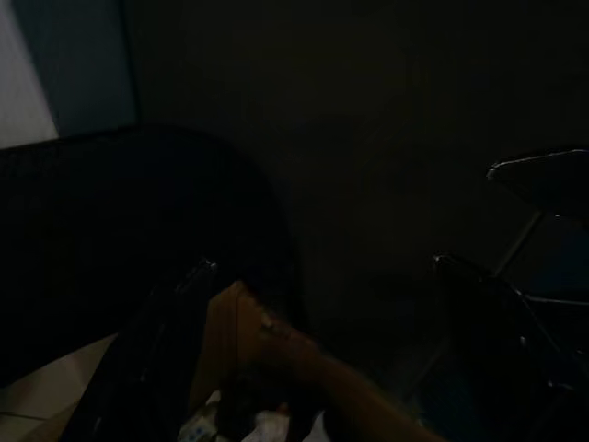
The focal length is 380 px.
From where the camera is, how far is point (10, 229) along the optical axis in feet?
0.89

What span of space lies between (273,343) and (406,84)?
0.29 metres

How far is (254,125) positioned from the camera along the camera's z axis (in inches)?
15.98

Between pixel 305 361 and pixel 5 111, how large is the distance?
33.0 cm

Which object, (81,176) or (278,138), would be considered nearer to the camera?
(81,176)

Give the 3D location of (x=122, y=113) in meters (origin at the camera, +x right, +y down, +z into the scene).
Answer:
(-0.188, -0.112, 0.397)

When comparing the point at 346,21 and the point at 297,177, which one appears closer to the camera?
the point at 346,21

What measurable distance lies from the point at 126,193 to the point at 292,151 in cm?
18.2

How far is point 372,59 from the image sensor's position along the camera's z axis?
1.133 ft

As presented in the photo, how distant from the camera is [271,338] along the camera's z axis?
380mm

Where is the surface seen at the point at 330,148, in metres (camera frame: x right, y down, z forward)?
(0.035, -0.077, 0.413)

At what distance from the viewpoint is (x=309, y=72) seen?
36.1 centimetres

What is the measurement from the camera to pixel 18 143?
295 millimetres

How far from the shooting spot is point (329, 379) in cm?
36.3

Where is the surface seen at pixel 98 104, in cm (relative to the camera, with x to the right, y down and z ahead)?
(-19.0, -10.8, 35.2)

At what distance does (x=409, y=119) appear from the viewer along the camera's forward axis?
1.246 feet

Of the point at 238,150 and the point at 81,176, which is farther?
the point at 238,150

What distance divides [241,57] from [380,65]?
5.25 inches

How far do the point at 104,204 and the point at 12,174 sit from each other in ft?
0.21

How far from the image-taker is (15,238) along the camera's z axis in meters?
0.27

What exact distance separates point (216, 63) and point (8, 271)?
9.97 inches
